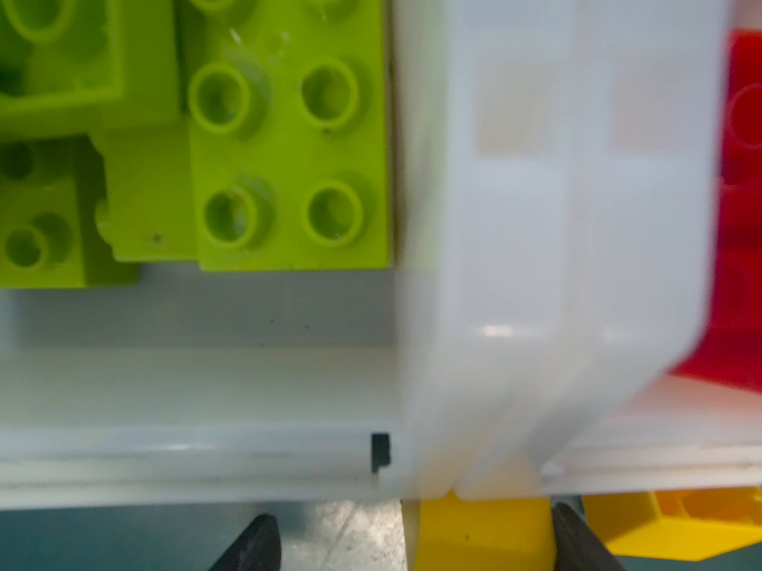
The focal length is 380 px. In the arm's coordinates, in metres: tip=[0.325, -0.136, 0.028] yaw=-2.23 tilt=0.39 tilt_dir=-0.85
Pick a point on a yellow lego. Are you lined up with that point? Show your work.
Yellow lego: pixel (692, 523)
Spot straight below the gripper: (401, 529)
Error right in the picture ≈ 0.067 m
Error up in the picture ≈ 0.005 m
Picture right, in the arm's axes = (cos(yaw), sin(yaw)) = (cos(-2.23), sin(-2.23)) = (-0.612, -0.790)
Picture up, in the arm's axes = (-sin(yaw), cos(yaw)) = (0.790, -0.612)
Move = error right × picture right + error up × picture up = 0.067 × (-0.612, -0.790) + 0.005 × (0.790, -0.612) = (-0.037, -0.056) m
New position = tip + move = (0.325, -0.136) + (-0.037, -0.056) = (0.288, -0.192) m
Distance to move = √((-0.037)² + (-0.056)²) = 0.067 m
Lined up (within 0.02 m)? 0.067 ≥ 0.02, so no
